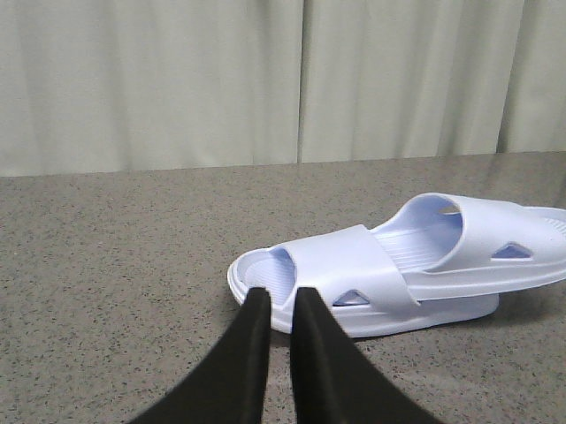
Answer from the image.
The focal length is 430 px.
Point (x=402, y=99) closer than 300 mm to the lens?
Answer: no
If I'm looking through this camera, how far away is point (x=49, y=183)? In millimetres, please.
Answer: It's roughly 548 mm from the lens.
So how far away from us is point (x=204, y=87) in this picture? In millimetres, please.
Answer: Estimated at 593 mm.
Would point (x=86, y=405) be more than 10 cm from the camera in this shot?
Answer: yes
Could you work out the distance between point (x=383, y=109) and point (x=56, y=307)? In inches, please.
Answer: Estimated: 21.5 in.
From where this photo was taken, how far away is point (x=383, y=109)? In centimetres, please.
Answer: 70.7 cm or so.
